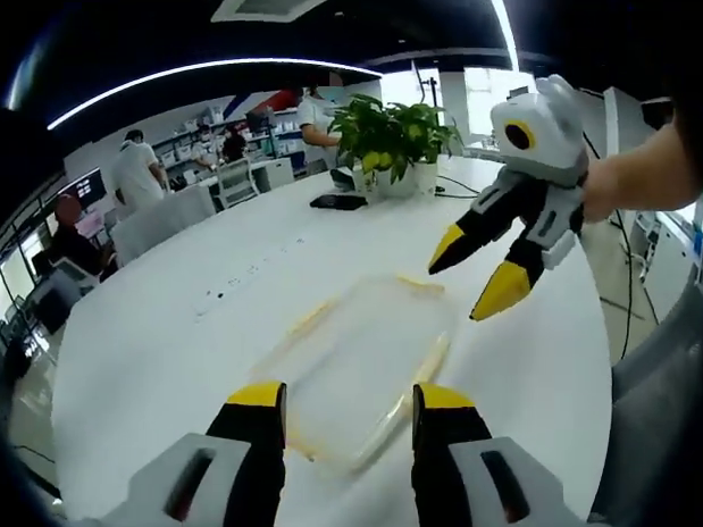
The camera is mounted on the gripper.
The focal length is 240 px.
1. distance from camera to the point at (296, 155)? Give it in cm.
Its depth is about 507.3 centimeters.
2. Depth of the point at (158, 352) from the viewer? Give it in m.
0.256 meters from the camera.
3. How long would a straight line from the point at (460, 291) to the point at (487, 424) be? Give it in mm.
Roughly 196 millimeters.
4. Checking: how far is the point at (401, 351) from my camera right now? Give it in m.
Somewhere near 0.245 meters.
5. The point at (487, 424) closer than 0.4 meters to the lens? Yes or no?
yes
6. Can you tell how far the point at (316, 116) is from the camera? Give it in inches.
It's roughly 46.4 inches from the lens.
